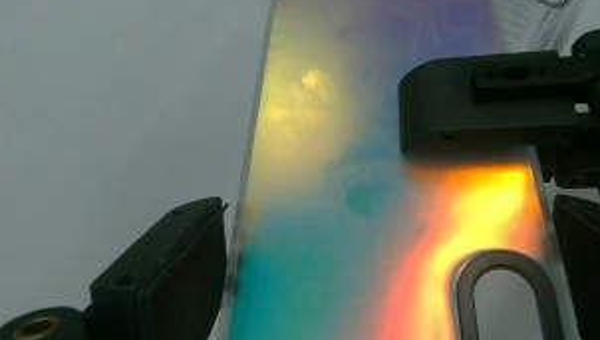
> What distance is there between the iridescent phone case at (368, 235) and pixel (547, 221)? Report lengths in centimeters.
around 3.6 centimeters
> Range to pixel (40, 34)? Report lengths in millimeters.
around 320 millimeters
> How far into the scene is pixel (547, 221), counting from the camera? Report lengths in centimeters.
around 8.1 centimeters
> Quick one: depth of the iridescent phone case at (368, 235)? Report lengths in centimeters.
around 8.4 centimeters
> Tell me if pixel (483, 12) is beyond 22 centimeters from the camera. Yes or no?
no
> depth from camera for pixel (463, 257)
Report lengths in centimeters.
around 7.9 centimeters
